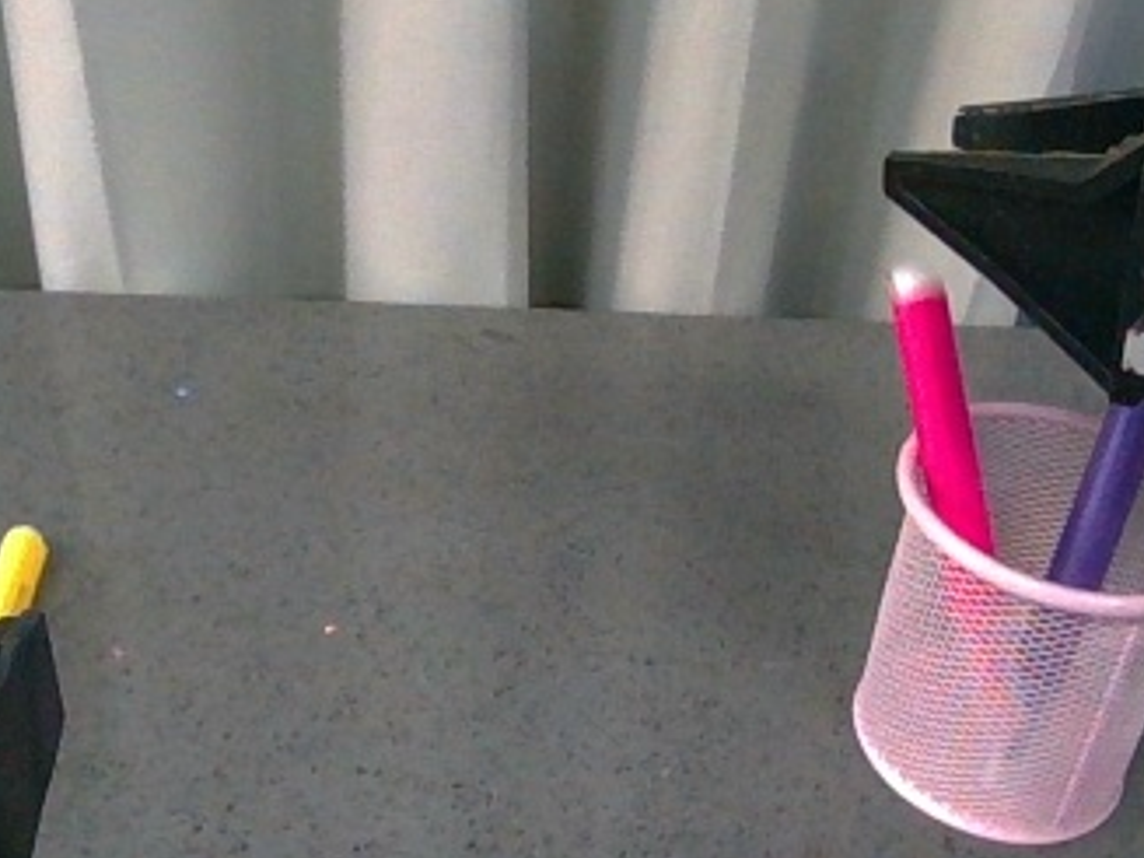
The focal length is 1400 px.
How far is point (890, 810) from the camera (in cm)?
40.9
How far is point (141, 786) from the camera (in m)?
0.410
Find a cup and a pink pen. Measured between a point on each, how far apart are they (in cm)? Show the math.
Cup: at (1005, 698), depth ≈ 37.6 cm
Pink pen: at (918, 295), depth ≈ 35.9 cm
Gap across the image ≈ 11.2 cm
Depth gap = 37.6 - 35.9 = 1.7 cm
Total distance = √(gap across the image² + depth gap²) = √(11.2² + 1.7²) = 11.3 cm
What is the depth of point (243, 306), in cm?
66.4
